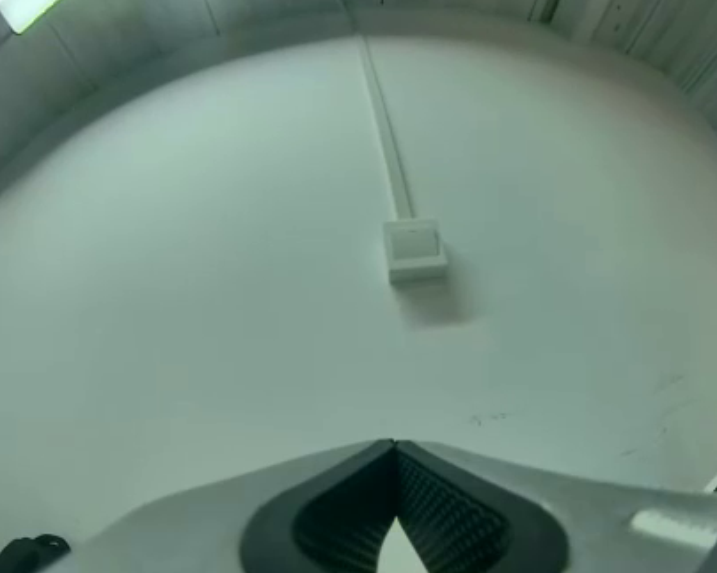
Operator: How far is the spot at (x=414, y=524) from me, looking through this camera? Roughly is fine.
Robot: From the viewpoint of this photo, the spot at (x=414, y=524) is 8 cm away.
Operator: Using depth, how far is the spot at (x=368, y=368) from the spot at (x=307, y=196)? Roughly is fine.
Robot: The distance separating the spot at (x=368, y=368) and the spot at (x=307, y=196) is roughly 31 cm.
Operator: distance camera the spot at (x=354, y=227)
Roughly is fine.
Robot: The camera sees the spot at (x=354, y=227) at a depth of 44 cm.
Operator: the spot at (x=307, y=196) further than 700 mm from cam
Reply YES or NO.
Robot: NO
